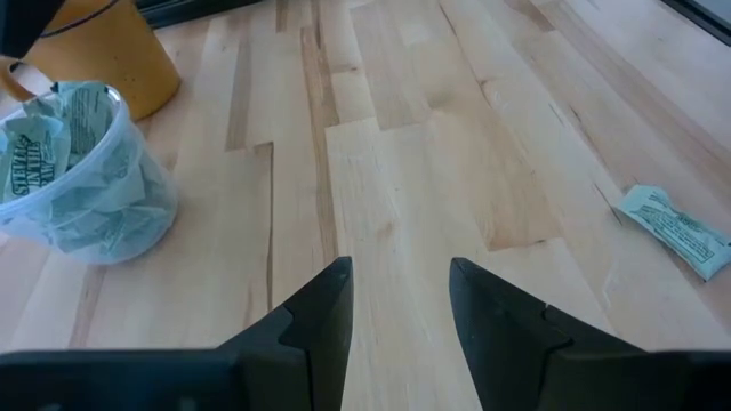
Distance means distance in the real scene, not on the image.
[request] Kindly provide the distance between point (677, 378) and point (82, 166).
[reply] 243 mm.
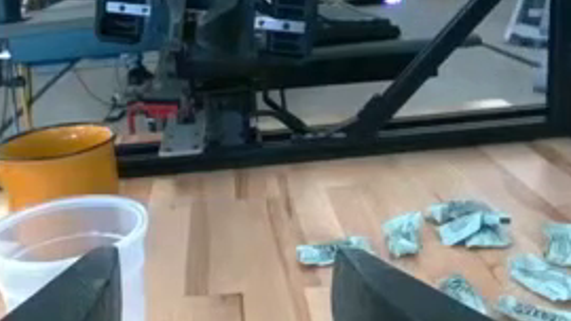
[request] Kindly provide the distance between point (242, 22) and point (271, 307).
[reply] 269 mm.
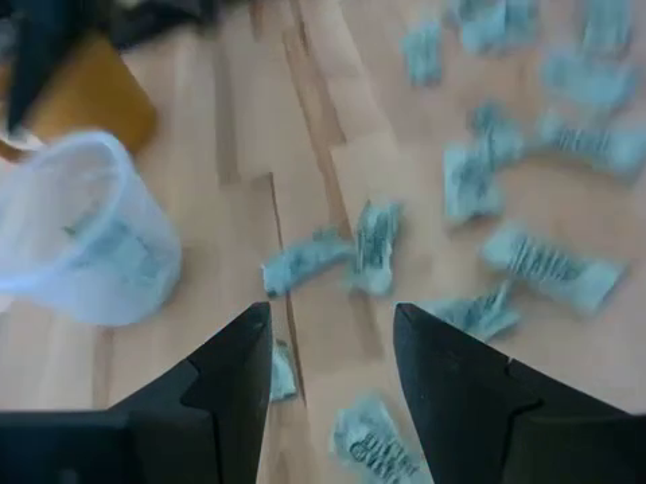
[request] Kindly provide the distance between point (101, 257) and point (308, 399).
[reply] 128 mm.
